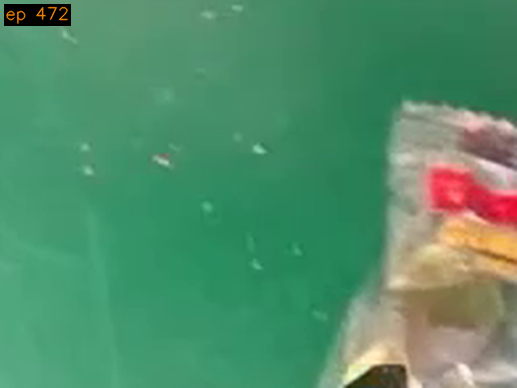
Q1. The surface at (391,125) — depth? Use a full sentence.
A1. From where the picture was taken, the surface at (391,125) is about 13.2 centimeters away.

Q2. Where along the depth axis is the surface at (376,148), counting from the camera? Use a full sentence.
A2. The surface at (376,148) appears at a camera distance of 13.3 centimeters.

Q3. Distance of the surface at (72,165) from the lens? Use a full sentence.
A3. The surface at (72,165) has a depth from the camera of 14.0 centimeters.

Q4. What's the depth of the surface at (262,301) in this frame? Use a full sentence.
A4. The distance from the camera to the surface at (262,301) comes out to 14.0 centimeters.

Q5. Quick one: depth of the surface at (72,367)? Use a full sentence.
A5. The estimated depth of the surface at (72,367) from the camera is 14.7 centimeters.

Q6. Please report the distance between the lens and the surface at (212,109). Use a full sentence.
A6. From where the picture was taken, the surface at (212,109) is about 13.6 centimeters away.

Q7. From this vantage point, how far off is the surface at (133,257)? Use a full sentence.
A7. From the viewpoint of this photo, the surface at (133,257) is 14.2 centimeters away.

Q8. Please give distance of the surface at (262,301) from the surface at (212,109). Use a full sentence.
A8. The distance separating the surface at (262,301) and the surface at (212,109) is roughly 3.1 centimeters.

